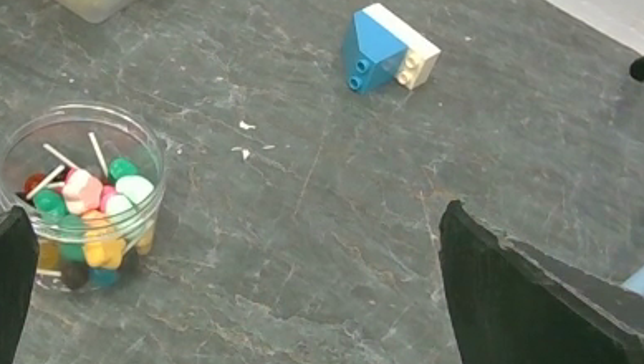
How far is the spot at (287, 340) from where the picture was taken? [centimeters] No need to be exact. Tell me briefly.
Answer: In this image, the depth of the spot at (287, 340) is roughly 38 centimeters.
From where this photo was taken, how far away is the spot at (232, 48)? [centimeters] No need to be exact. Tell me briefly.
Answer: The spot at (232, 48) sits 52 centimeters from the camera.
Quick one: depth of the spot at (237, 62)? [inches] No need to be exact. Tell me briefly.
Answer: The spot at (237, 62) appears at a camera distance of 20 inches.
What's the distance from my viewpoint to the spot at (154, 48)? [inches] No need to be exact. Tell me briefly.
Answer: From the lens, the spot at (154, 48) is about 19 inches away.
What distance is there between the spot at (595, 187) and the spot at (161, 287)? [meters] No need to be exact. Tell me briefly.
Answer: The spot at (161, 287) lies at a distance from the spot at (595, 187) of about 0.32 meters.
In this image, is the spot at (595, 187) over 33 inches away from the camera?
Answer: no
